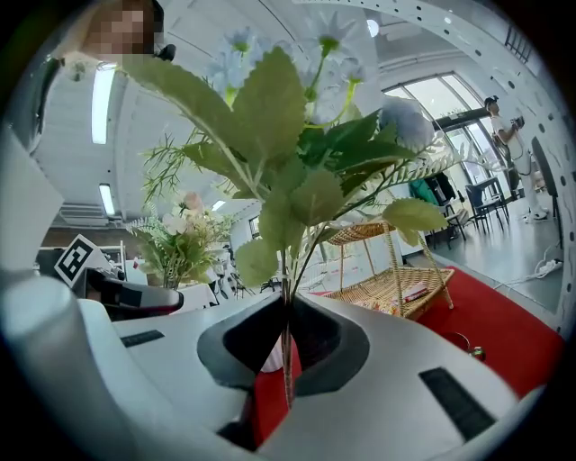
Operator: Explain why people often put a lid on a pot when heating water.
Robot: A lid traps heat and steam, so the water boils sooner and less energy is wasted.
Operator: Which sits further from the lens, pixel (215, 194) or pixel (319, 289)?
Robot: pixel (215, 194)
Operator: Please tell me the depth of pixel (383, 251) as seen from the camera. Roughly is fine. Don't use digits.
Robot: two hundred twenty-six centimetres
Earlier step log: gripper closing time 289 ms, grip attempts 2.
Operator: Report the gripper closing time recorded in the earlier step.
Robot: The gripper closing time was 289 ms.
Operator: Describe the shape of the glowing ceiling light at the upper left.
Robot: Long, narrow rectangle
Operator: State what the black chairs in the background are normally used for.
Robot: Sitting on
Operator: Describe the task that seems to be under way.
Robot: A gripper seems to be handling a stem of artificial-looking flowers, perhaps to arrange it.
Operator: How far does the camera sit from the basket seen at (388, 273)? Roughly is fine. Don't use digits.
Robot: thirty-seven centimetres
